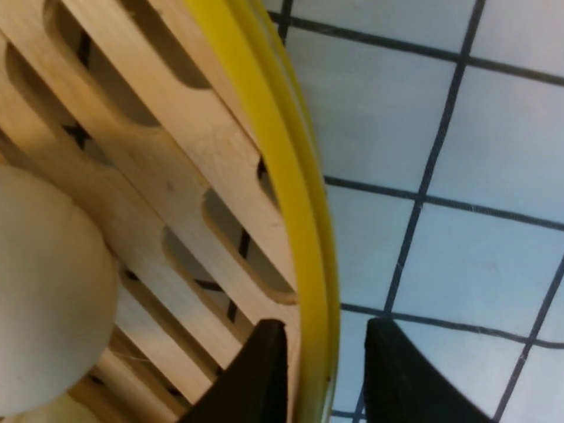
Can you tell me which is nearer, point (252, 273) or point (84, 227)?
point (84, 227)

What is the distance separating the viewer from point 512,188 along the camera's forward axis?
151 mm

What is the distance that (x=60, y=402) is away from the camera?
133 mm

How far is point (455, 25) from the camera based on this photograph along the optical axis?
136mm

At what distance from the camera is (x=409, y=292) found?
0.534 feet

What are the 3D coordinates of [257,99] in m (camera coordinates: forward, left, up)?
(0.081, 0.004, 0.017)

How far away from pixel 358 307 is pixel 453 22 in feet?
0.283

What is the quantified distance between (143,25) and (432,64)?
0.238 ft

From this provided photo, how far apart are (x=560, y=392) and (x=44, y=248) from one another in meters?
0.166

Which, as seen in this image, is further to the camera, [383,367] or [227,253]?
[227,253]

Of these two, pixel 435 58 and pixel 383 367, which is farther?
pixel 435 58

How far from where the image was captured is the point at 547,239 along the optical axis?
0.156 meters

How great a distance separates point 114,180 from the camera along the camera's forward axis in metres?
0.123

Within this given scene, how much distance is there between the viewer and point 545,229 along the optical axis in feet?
0.508

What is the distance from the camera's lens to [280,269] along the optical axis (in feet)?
0.432

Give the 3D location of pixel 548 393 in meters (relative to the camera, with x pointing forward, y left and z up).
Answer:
(0.175, -0.090, -0.061)

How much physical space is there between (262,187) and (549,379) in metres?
0.122

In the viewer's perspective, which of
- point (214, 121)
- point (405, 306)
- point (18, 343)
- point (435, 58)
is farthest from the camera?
point (405, 306)

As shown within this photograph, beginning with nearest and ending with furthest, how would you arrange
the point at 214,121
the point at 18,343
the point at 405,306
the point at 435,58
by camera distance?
the point at 18,343 → the point at 214,121 → the point at 435,58 → the point at 405,306

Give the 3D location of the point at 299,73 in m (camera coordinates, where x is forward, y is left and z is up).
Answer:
(0.140, -0.005, 0.036)

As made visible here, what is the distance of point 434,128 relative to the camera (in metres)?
0.145

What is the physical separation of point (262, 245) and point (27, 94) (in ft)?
0.201

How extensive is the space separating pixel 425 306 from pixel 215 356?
0.067 m
